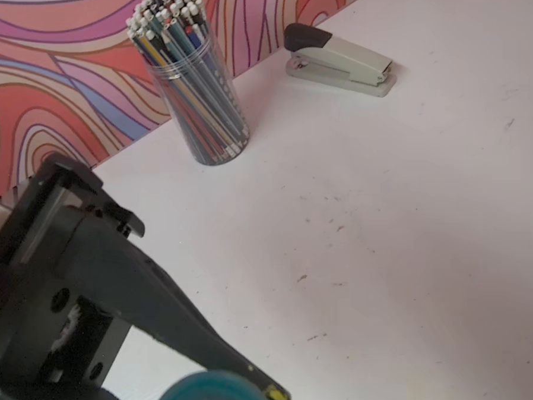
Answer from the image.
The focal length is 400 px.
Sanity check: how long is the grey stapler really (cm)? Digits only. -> 14.6
